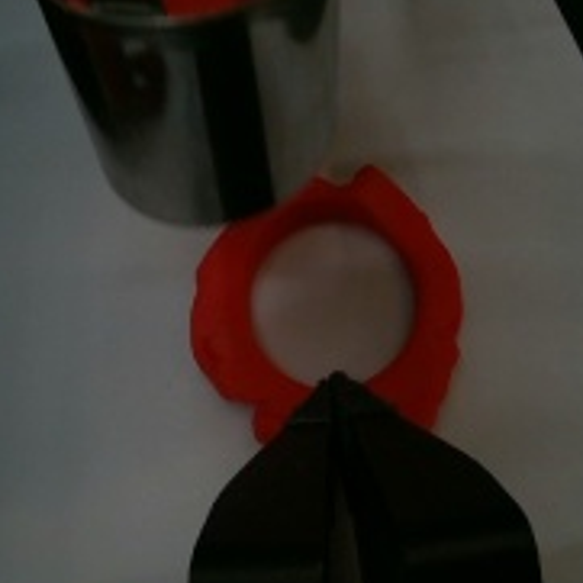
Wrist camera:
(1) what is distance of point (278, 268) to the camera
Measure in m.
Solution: Approx. 0.168 m
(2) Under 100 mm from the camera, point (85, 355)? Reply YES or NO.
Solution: NO
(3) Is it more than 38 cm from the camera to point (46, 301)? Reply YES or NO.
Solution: NO
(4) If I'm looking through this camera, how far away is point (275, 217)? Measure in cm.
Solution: Approx. 17.0 cm
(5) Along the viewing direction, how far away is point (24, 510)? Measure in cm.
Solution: Approx. 14.1 cm
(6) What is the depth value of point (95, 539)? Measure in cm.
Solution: Approx. 13.7 cm
